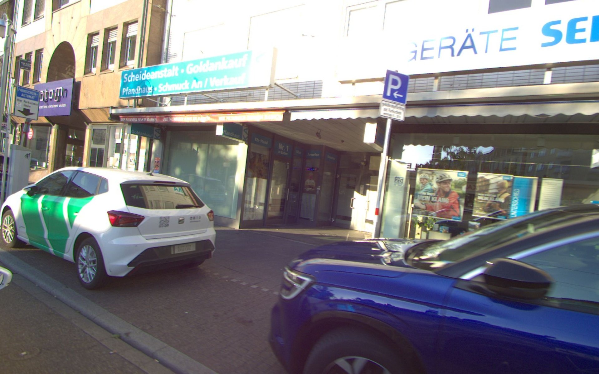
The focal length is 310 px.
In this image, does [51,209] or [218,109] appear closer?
[51,209]

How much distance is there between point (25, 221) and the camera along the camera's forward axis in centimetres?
466

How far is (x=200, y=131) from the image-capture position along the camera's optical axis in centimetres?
991

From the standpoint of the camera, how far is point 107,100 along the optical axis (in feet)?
39.3

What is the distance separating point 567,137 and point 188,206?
694 centimetres

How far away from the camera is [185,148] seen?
10693mm

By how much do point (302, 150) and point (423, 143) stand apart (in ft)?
15.3

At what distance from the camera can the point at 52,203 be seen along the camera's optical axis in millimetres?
4262

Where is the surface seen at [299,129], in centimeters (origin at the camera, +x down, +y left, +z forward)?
(-178, 3, 864)

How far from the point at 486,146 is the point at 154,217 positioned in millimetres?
7378

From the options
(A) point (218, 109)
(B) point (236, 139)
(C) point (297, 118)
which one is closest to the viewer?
(C) point (297, 118)

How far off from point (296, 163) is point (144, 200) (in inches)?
320

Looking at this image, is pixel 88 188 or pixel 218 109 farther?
pixel 218 109

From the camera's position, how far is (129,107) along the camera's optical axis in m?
10.0

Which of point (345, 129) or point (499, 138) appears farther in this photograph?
point (345, 129)

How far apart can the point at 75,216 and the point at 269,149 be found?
6599 mm

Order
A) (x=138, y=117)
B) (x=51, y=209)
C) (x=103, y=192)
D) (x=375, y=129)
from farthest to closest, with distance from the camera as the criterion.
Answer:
1. (x=138, y=117)
2. (x=375, y=129)
3. (x=51, y=209)
4. (x=103, y=192)

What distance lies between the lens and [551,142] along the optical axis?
249 inches

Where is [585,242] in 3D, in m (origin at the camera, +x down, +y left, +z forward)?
(0.21, -1.33, 1.43)

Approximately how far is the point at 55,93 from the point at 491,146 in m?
16.7

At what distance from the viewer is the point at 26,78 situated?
16730 mm

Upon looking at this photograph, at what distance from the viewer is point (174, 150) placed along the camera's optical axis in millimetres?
11032

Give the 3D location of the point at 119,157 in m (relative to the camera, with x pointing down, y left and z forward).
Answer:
(-1.53, 7.59, 12.86)
